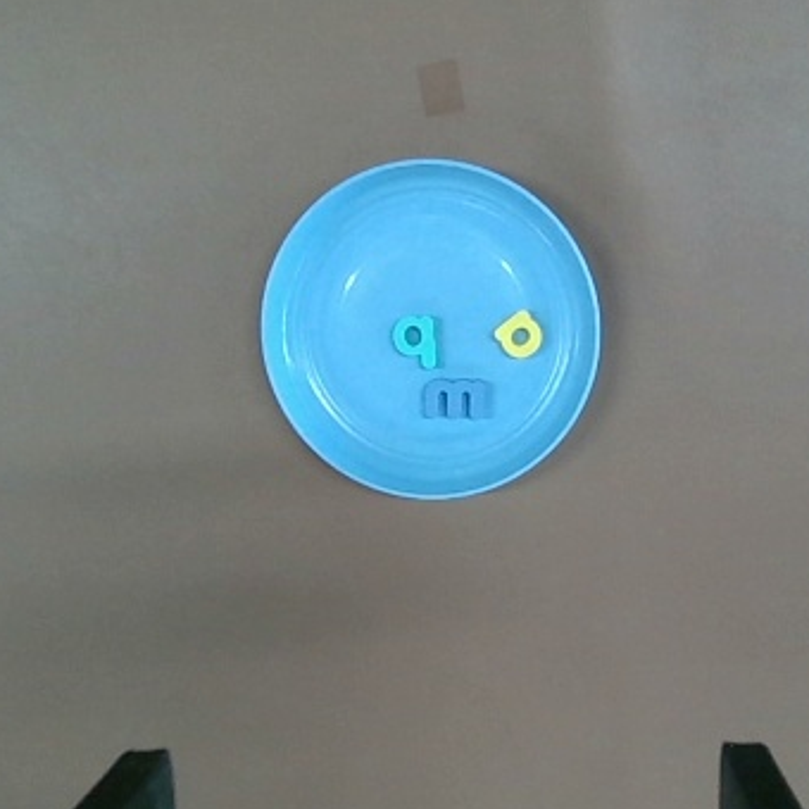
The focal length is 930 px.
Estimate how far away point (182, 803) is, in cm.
61.5
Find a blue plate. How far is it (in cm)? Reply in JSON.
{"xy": [431, 331], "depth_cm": 55.3}
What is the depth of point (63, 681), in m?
0.604
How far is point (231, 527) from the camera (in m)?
0.583
